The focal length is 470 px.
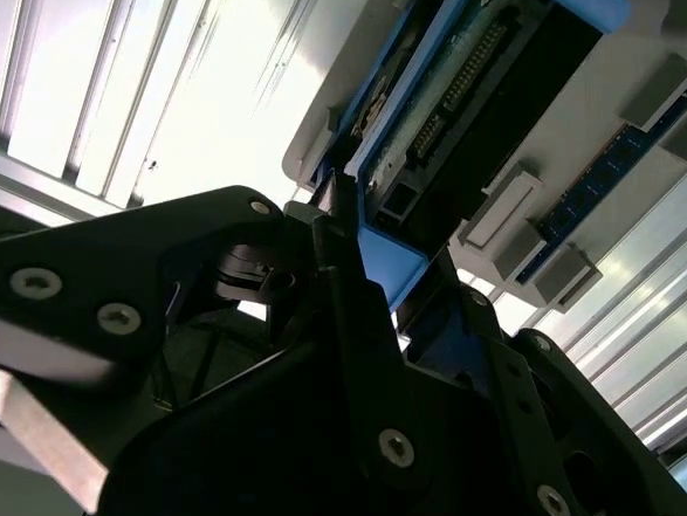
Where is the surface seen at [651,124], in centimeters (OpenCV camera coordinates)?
(15.7, -6.8, 23.1)

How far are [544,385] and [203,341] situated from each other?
1328 millimetres

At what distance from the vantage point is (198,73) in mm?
248

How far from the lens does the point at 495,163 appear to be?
10.9cm

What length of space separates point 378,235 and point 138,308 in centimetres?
6.4

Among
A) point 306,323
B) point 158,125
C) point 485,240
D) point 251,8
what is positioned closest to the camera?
point 306,323

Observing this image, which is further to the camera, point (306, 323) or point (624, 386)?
point (624, 386)

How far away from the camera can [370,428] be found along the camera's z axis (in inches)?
2.53

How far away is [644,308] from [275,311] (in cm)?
32.4

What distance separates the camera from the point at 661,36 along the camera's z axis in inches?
4.66

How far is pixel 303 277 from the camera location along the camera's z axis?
11.0 cm

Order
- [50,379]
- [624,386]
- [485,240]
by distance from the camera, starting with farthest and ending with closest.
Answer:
[624,386] → [485,240] → [50,379]

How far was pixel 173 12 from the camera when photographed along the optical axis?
23.3 centimetres

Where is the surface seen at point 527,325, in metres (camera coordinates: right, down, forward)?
(0.135, 0.050, 0.341)

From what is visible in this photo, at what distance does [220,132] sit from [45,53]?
9.8 cm

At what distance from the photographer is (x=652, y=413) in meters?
0.389

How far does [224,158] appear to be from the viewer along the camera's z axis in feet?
0.898

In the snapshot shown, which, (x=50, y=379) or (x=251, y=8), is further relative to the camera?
(x=251, y=8)

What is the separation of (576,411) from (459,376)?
0.086ft

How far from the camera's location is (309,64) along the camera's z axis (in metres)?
0.246

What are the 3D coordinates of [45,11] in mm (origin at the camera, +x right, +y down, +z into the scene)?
(-151, -125, 232)

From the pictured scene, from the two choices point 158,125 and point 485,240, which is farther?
point 485,240

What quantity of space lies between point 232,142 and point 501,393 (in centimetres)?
22.6
